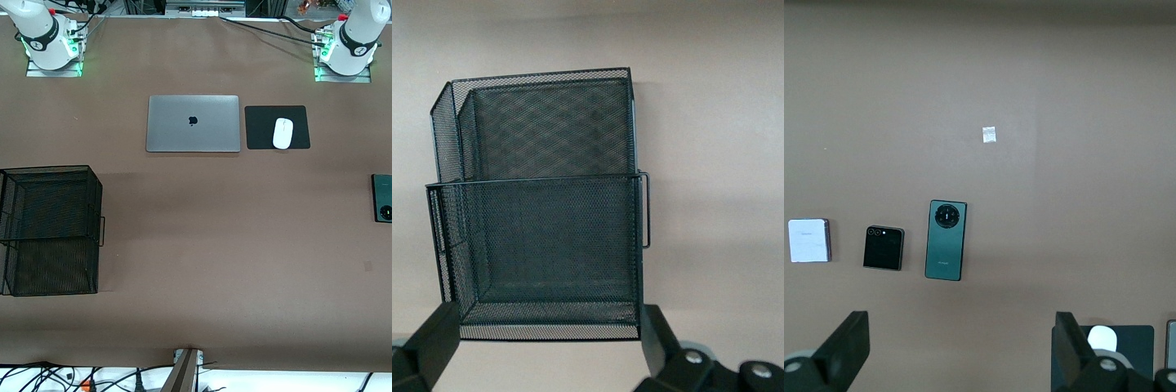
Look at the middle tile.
how much to nudge the hand left or right for the basket seen at (543, 238)
Reply in plain English.
Answer:
3.6 cm to the left, approximately.
Along the line the hand is pointing, how far ahead of the fingertips does the basket seen at (543, 238) lie? Reply in plain English.
Answer:
34.6 cm from the fingertips.
